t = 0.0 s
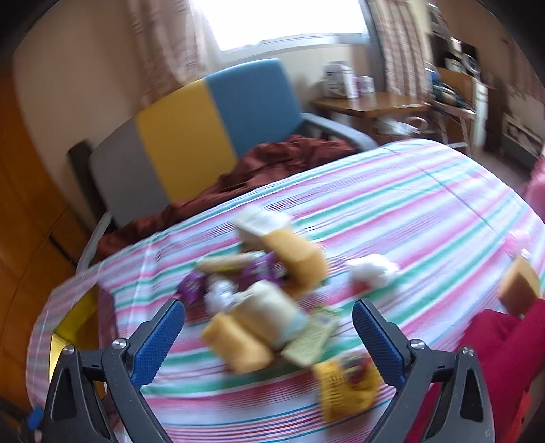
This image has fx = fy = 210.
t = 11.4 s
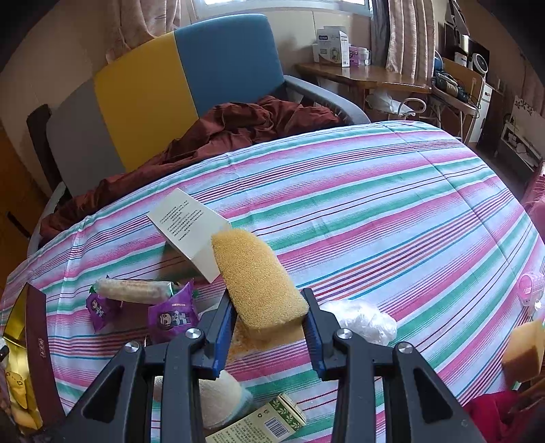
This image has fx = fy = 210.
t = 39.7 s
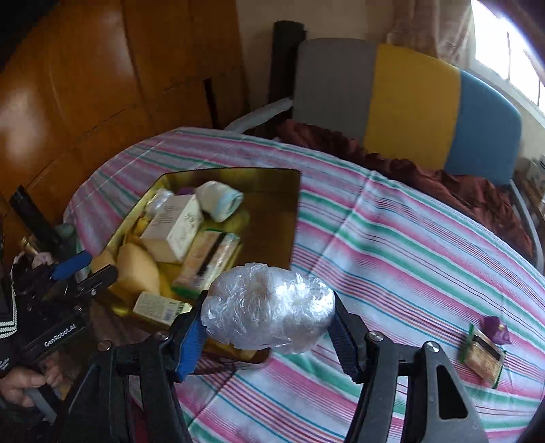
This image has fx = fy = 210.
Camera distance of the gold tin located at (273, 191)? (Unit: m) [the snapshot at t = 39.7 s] About 0.361 m.
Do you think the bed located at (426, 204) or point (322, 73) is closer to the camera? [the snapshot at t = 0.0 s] It looks like the bed located at (426, 204) is nearer.
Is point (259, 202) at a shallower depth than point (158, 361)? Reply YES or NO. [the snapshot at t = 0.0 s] NO.
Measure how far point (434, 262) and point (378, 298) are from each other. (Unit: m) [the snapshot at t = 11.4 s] Estimated: 0.088 m.
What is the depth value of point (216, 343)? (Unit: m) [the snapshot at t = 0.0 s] It's roughly 0.192 m from the lens.
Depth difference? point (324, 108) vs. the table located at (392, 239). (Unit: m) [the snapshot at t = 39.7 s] Depth difference is 0.527 m.
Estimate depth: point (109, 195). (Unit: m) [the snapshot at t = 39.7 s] About 0.458 m from the camera.
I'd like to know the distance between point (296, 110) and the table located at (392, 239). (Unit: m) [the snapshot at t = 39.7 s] It's about 0.884 m.
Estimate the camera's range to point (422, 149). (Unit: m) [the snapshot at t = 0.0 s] Close to 0.440 m.
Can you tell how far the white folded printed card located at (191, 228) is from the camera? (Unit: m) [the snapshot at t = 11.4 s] I'd estimate 0.190 m.
